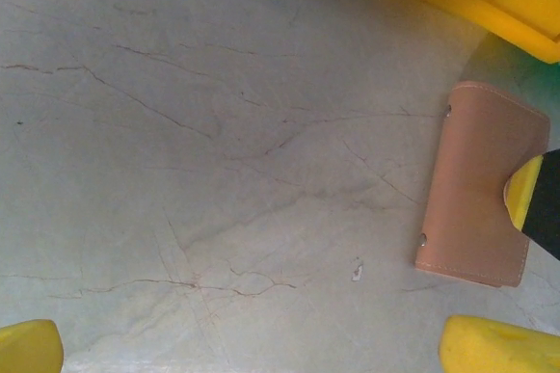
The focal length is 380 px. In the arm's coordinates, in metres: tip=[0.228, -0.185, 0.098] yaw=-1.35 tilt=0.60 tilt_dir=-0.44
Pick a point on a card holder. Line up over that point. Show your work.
Card holder: pixel (493, 133)
Spot straight below the gripper: (177, 275)
Error right in the picture ≈ 0.166 m
Error up in the picture ≈ 0.068 m
Picture right, in the arm's axes = (cos(yaw), sin(yaw)) = (cos(-1.35), sin(-1.35)) = (0.219, -0.976)
Picture up, in the arm's axes = (-sin(yaw), cos(yaw)) = (0.976, 0.219)
Move = error right * picture right + error up * picture up = 0.166 * (0.219, -0.976) + 0.068 * (0.976, 0.219) = (0.103, -0.147) m
Target = tip + move = (0.228, -0.185) + (0.103, -0.147) = (0.331, -0.332) m
Length of the move = sqrt(0.103^2 + (-0.147)^2) = 0.179 m
Already lined up (within 0.02 m)? 0.179 >= 0.02, so no
